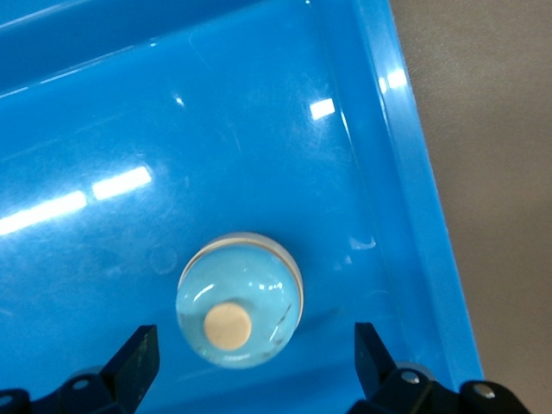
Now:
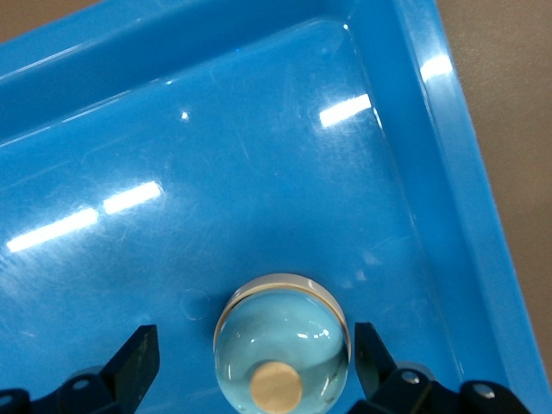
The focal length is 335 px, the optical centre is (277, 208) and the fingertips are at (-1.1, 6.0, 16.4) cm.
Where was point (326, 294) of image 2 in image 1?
[290, 260]
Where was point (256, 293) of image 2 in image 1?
[220, 246]
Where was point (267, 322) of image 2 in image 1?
[226, 271]
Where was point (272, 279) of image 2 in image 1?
[238, 236]
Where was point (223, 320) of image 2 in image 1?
[187, 269]
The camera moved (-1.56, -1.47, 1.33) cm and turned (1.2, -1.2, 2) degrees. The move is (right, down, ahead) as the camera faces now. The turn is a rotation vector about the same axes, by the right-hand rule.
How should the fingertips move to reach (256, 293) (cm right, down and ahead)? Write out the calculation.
Match in image 1: (220, 246)
Lens distortion: small
With the camera's turn undone = (220, 246) rotated by (-1.2, 1.2, -2) degrees = (229, 255)
Shift in y = 255 - 293 = -38 px
Pixels from centre = 255 - 208 = 47 px
Depth = (focal length * move down - pixels from centre * move ahead) / shift = (335 * (-1.47) - 47 * 1.33) / (-38) = (-492.45 - 62.51) / (-38) = -554.96 / (-38) = 14.6 cm
Right of the camera = (x - centre x) * depth / focal length = (256 - 277) * 14.6 / 335 = -0.9 cm
Down from the camera = (y - centre y) * depth / focal length = (293 - 208) * 14.6 / 335 = 3.7 cm
From the fingertips = (right, down, depth) - fingertips = (-0.9, 3.7, 14.6) - (-1.1, 6.0, 16.4) = (0.2, -2.3, -1.8) cm
Between the fingers? no
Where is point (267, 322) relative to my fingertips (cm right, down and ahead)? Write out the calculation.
Match in image 1: (226, 271)
Lens distortion: small
With the camera's turn undone = (226, 271) rotated by (-1.2, 1.2, -2) degrees = (235, 280)
Shift in y = 280 - 322 = -42 px
Pixels from centre = 280 - 208 = 72 px
Depth = (focal length * move down - pixels from centre * move ahead) / shift = (335 * (-1.47) - 72 * 1.33) / (-42) = (-492.45 - 95.76) / (-42) = -588.21 / (-42) = 14.0 cm
Right of the camera = (x - centre x) * depth / focal length = (267 - 277) * 14.0 / 335 = -0.4 cm
Down from the camera = (y - centre y) * depth / focal length = (322 - 208) * 14.0 / 335 = 4.8 cm
From the fingertips = (right, down, depth) - fingertips = (-0.4, 4.8, 14.0) - (-1.1, 6.0, 16.4) = (0.7, -1.2, -2.4) cm
Between the fingers? maybe
